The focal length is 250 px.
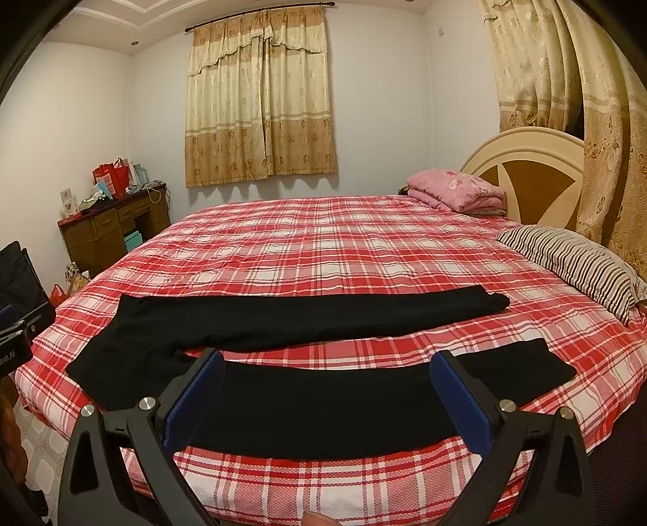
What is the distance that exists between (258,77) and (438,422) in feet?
8.557

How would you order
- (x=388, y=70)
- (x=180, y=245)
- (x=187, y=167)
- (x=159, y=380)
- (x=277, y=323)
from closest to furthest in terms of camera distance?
(x=159, y=380) → (x=277, y=323) → (x=180, y=245) → (x=388, y=70) → (x=187, y=167)

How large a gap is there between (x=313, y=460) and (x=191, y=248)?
789 millimetres

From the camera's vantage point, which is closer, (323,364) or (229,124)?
(323,364)

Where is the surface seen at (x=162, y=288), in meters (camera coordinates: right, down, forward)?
(-0.436, 0.027, 0.554)

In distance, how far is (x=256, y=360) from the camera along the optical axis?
0.351 m

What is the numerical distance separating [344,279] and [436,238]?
433 mm

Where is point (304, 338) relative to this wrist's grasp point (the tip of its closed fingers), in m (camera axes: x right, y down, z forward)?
(-0.037, 0.060, 0.256)

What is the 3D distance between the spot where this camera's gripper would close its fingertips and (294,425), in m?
0.187

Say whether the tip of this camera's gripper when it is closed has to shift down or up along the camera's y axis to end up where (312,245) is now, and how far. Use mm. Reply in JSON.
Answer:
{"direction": "up", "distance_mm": 138}

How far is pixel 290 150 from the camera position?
6.803 feet

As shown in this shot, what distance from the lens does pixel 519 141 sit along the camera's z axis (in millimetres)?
865

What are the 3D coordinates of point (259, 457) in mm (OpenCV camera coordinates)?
(-76, 205, 222)

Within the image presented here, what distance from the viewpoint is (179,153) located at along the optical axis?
2041mm

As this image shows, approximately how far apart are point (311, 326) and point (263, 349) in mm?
89

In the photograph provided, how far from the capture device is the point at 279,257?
27.20 inches

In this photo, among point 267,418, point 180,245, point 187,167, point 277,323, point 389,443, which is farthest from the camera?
point 187,167

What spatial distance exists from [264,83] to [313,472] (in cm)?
259.7

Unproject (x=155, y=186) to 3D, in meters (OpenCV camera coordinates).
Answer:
(-1.754, -0.939, 1.978)

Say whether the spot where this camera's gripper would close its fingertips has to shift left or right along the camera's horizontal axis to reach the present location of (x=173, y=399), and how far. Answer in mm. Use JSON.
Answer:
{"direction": "left", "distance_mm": 58}

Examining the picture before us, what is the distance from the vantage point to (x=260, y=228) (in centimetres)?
95.0

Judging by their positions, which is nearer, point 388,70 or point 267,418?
point 267,418

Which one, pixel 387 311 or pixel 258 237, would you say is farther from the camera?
pixel 258 237

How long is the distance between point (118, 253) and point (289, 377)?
2082 millimetres

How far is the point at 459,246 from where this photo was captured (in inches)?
28.62

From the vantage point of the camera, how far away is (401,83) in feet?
5.840

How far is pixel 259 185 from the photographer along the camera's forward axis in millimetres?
2272
